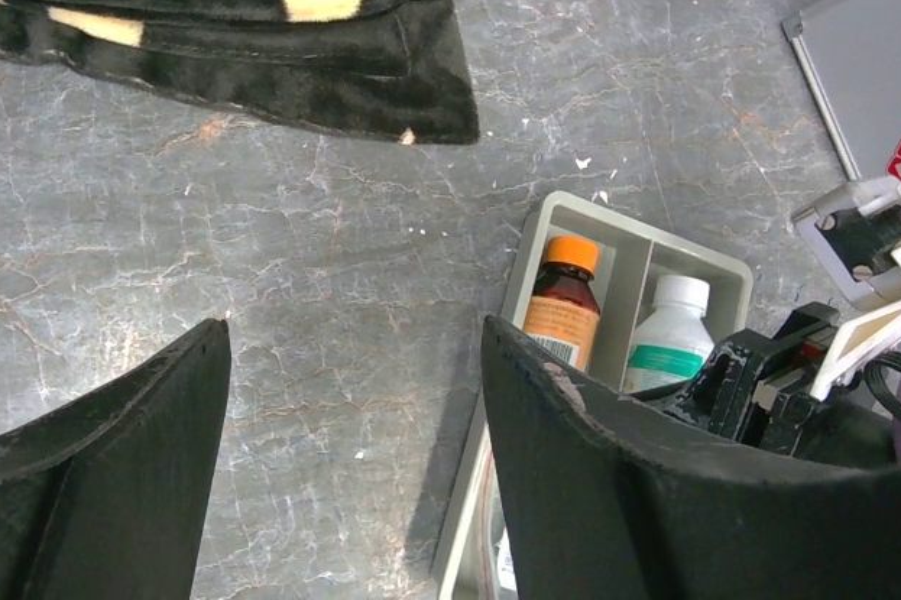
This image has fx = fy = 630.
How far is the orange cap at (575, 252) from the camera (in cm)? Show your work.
Actual span ≈ 2.8 cm
Edge pixels: (548, 245), (596, 258)
Span in the image = √((596 − 548)² + (258 − 245)²) = 50 px
Distance from the camera = focal length × actual span / span in the image = 630 × 2.8 / 50 = 35.3 cm
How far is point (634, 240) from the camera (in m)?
0.37
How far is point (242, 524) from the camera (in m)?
0.33
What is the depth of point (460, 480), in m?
0.35
